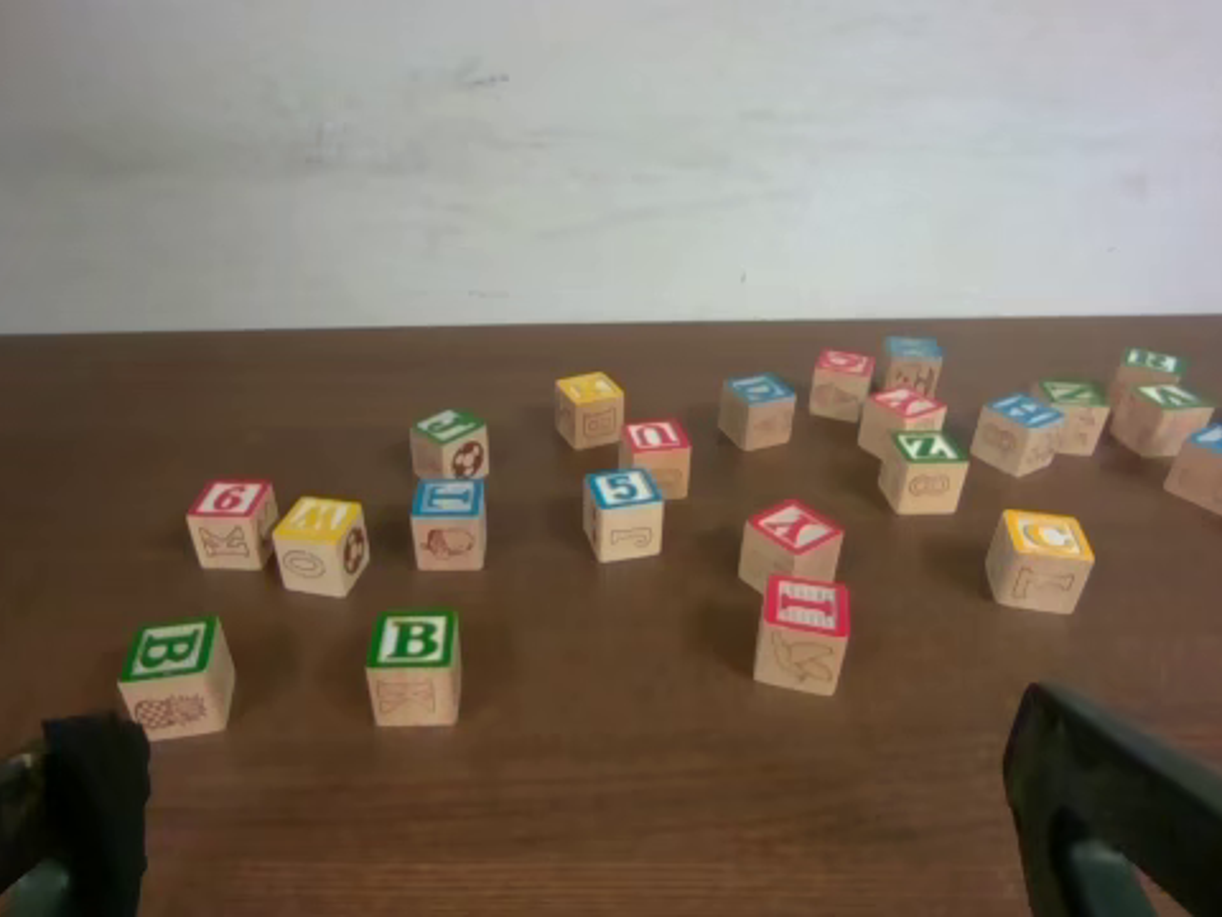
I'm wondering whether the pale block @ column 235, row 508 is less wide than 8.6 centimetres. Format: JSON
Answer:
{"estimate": true}
